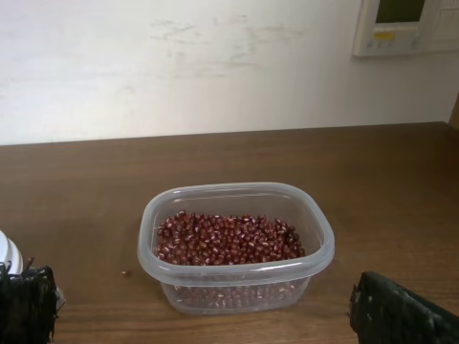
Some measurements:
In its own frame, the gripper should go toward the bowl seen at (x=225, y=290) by 1.2 centimeters right and 11.5 centimeters down.
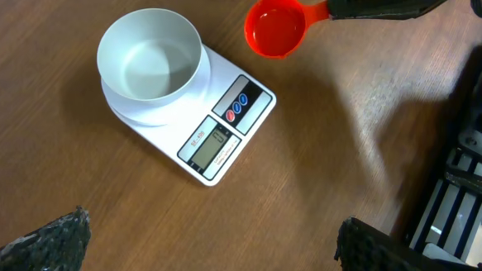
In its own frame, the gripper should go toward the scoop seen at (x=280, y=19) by 6.2 centimeters right and 5.9 centimeters up.
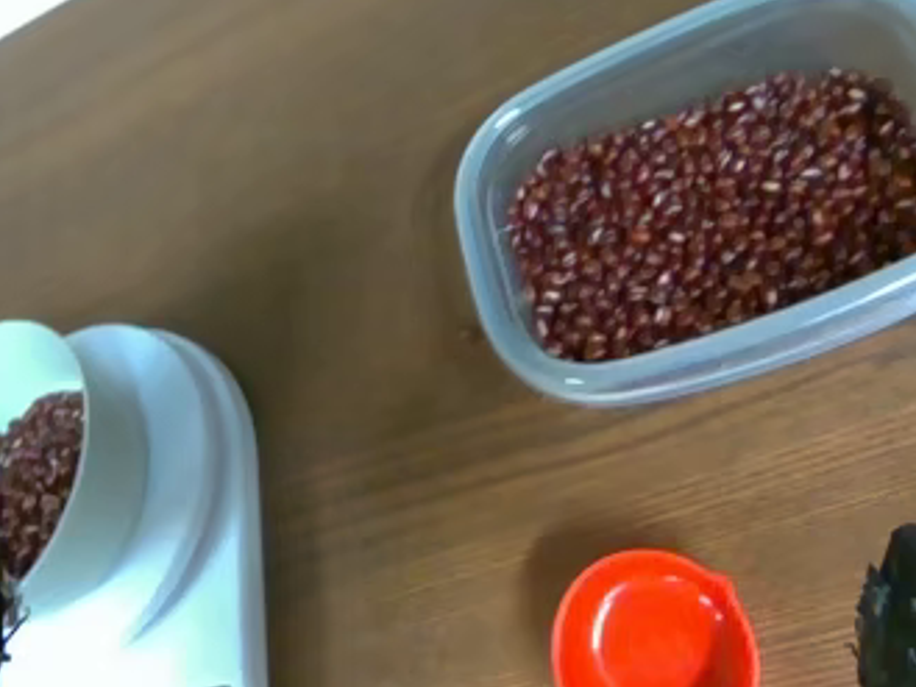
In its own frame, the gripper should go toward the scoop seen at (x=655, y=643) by 6.4 centimeters right and 16.0 centimeters down.
